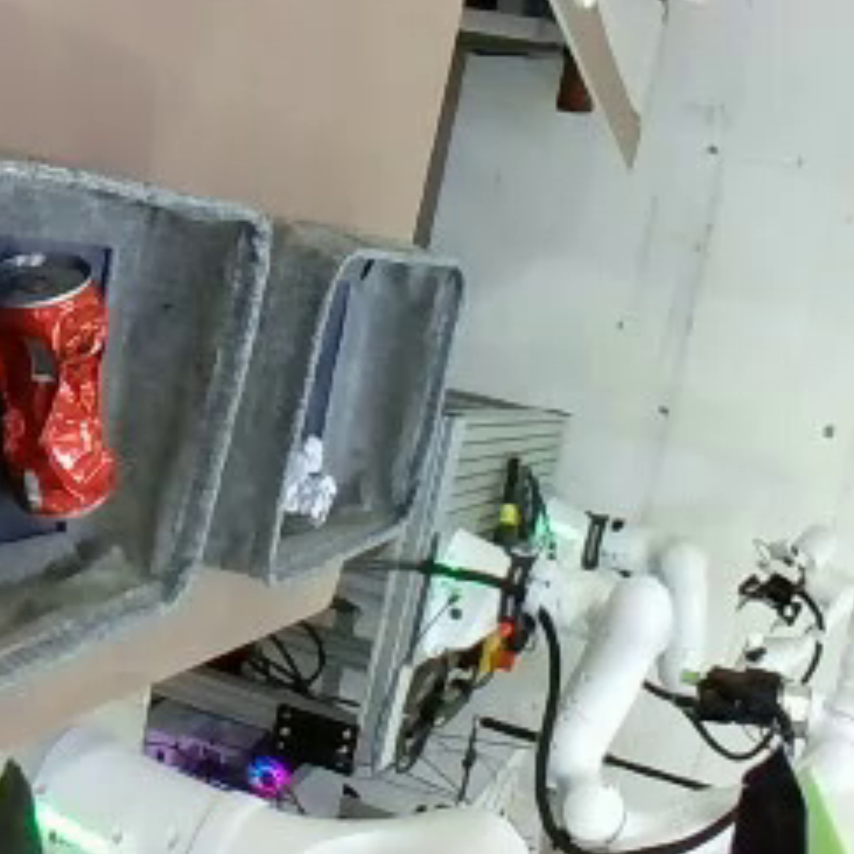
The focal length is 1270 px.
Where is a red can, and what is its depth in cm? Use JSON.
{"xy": [43, 323], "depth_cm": 55.4}
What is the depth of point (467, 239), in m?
3.745
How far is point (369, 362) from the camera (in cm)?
102.9
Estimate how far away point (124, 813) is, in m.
0.977
